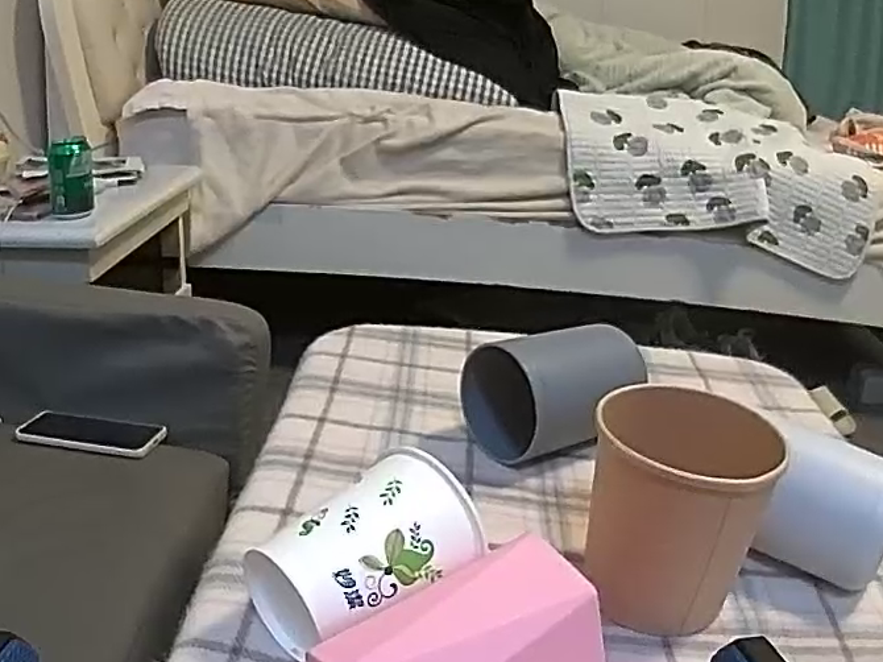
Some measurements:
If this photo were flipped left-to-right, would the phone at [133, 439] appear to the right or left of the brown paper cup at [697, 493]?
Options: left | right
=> right
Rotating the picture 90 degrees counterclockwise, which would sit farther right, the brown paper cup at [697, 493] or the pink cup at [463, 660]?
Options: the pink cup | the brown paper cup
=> the pink cup
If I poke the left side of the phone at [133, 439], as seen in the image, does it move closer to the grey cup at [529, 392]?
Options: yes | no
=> yes
